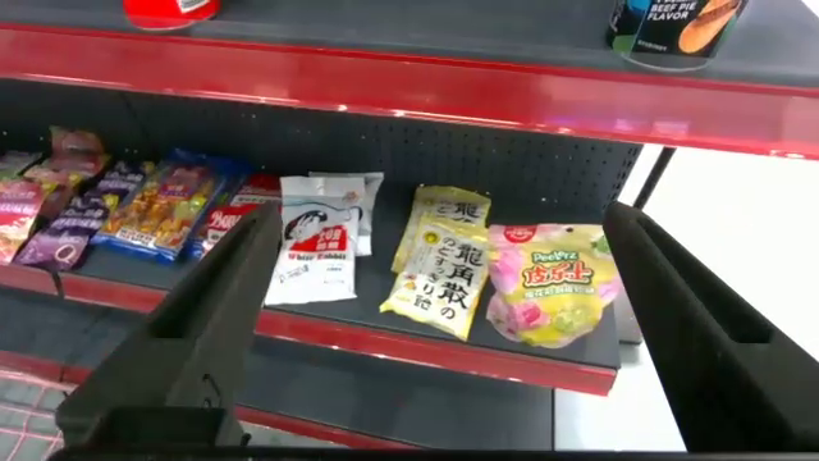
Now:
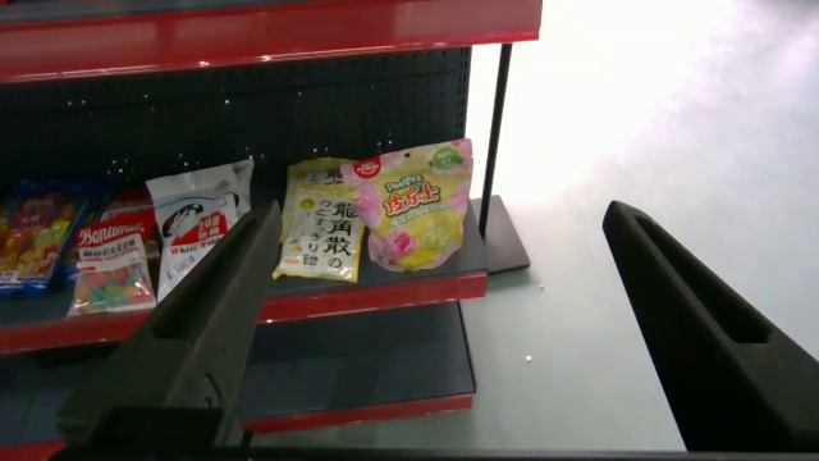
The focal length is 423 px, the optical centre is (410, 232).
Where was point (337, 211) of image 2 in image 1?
[460, 254]
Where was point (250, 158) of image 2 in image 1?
[381, 171]
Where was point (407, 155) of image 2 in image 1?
[569, 230]
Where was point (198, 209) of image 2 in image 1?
[323, 217]
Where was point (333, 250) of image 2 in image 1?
[448, 298]
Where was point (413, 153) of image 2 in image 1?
[578, 229]
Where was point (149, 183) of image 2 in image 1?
[282, 179]
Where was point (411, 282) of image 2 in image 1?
[524, 356]
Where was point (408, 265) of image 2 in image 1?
[528, 339]
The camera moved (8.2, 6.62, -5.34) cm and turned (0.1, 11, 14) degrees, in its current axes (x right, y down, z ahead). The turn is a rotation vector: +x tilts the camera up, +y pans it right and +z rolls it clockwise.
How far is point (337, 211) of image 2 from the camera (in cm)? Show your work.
In image 1: (460, 254)
Lens distortion: small
Without the rotation = (460, 254) rotated by (-0.1, -11, -14) degrees = (383, 252)
Disparity in x = 383 - 337 = 46 px
Pixels from centre = 383 - 410 = -27 px
Depth = (focal length · move right - pixels from centre · move ahead) / disparity = (423 · 8.2 - (-27) · (-5.34)) / 46 = (3468.6 - 144.18) / 46 = 3324.42 / 46 = 72.3 cm
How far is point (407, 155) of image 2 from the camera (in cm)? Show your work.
In image 1: (569, 230)
Lens distortion: small
Without the rotation = (569, 230) rotated by (-0.1, -11, -14) degrees = (478, 204)
Disparity in x = 478 - 407 = 71 px
Pixels from centre = 478 - 410 = 68 px
Depth = (focal length · move right - pixels from centre · move ahead) / disparity = (423 · 8.2 - 68 · (-5.34)) / 71 = (3468.6 - (-363.12)) / 71 = 3831.72 / 71 = 54.0 cm
